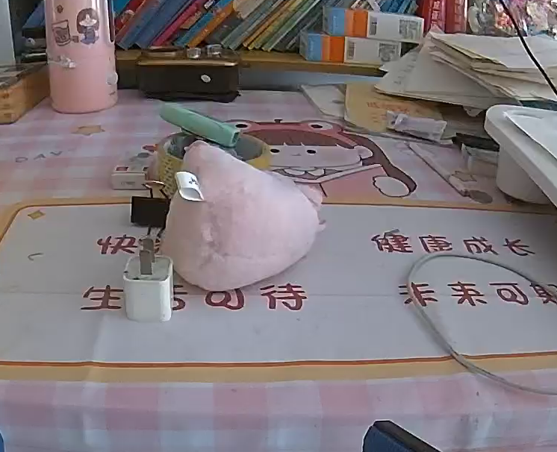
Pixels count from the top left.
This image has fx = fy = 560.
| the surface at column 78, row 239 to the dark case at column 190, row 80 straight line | 36 centimeters. |
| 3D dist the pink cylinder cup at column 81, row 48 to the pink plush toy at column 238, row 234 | 42 centimeters. |
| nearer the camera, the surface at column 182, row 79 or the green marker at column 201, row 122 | The green marker at column 201, row 122. |
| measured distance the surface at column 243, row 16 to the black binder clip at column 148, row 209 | 51 centimeters. |
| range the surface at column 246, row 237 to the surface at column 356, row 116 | 39 centimeters. |
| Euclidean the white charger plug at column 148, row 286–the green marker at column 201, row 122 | 19 centimeters. |
